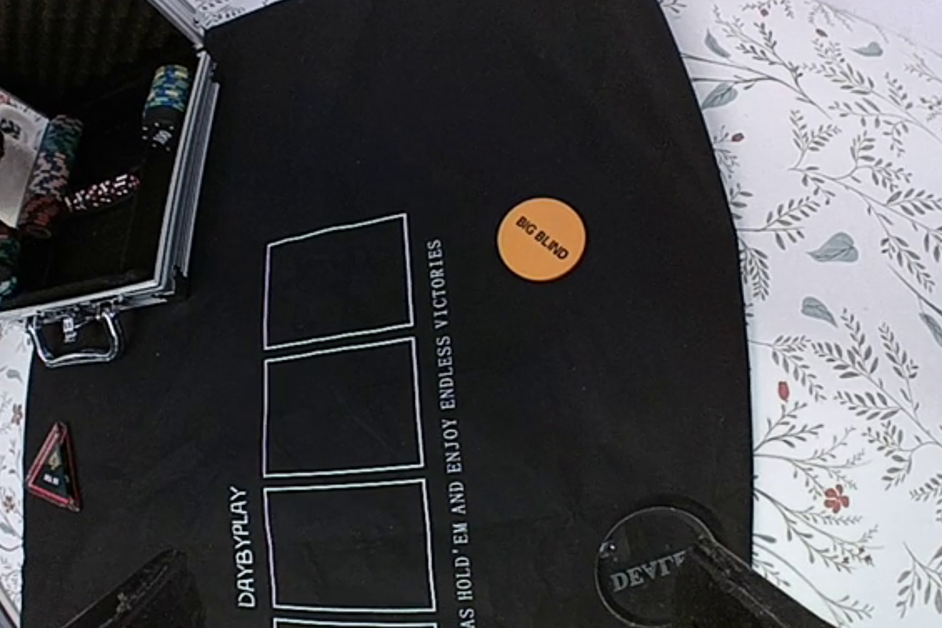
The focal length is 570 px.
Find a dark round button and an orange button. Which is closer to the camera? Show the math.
Dark round button: pixel (644, 548), depth ≈ 23.7 cm
Orange button: pixel (544, 232), depth ≈ 30.6 cm
Compare the depths: 23.7 < 30.6
Answer: dark round button
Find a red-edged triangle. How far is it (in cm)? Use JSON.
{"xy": [50, 480], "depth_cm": 34.5}
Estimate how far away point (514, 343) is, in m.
0.292
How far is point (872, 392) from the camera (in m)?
0.229
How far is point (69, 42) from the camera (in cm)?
38.1
